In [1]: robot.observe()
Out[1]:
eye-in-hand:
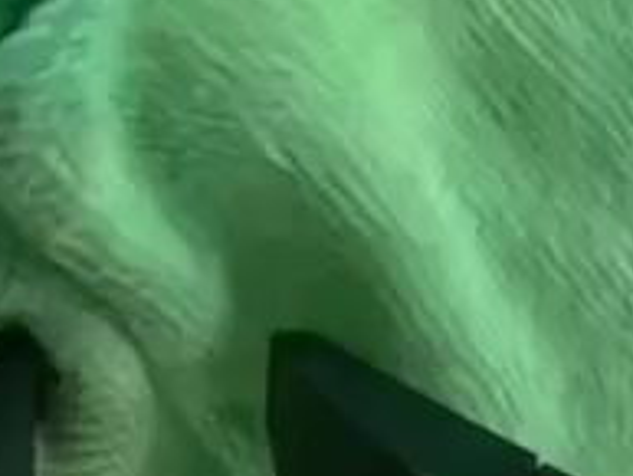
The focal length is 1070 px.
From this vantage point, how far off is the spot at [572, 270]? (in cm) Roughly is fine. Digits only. 12
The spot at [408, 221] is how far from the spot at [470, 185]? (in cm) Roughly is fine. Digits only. 1
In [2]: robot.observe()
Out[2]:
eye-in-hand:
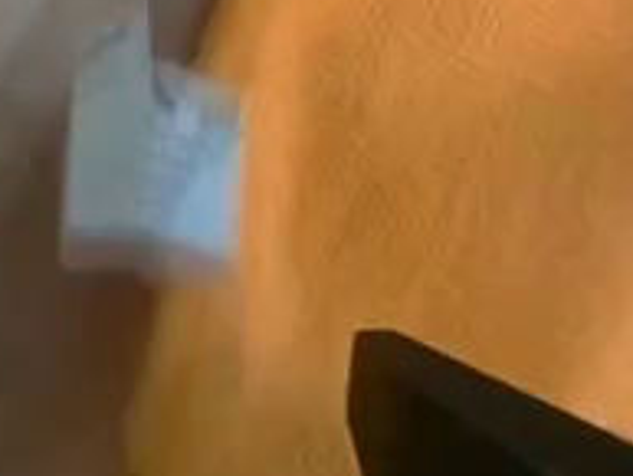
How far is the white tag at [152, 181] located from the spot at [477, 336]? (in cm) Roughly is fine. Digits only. 5
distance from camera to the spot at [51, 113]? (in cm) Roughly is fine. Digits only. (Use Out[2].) 12
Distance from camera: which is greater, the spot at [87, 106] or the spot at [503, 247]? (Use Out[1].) spot at [503, 247]
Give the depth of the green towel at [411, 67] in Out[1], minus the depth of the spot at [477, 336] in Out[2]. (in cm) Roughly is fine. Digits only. -3
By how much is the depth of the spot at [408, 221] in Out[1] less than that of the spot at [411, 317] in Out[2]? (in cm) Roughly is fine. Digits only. 3
